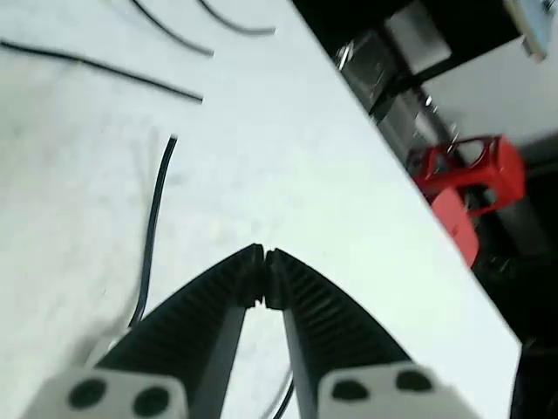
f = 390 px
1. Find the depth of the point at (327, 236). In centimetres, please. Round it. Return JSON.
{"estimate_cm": 40}
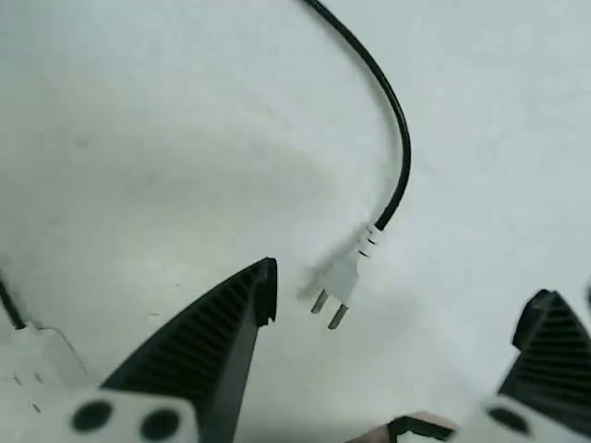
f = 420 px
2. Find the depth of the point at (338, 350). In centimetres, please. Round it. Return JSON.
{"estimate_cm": 24}
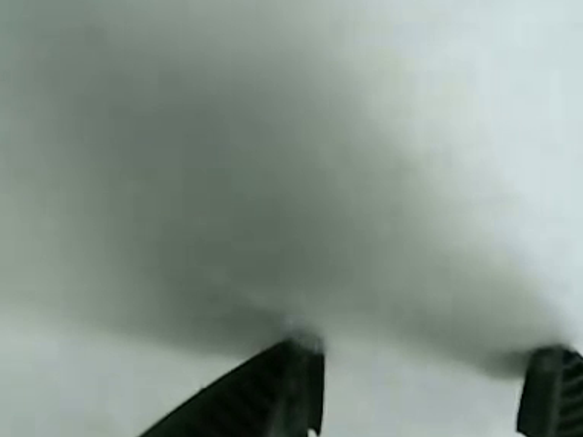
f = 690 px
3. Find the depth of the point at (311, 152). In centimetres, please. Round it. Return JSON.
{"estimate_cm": 10}
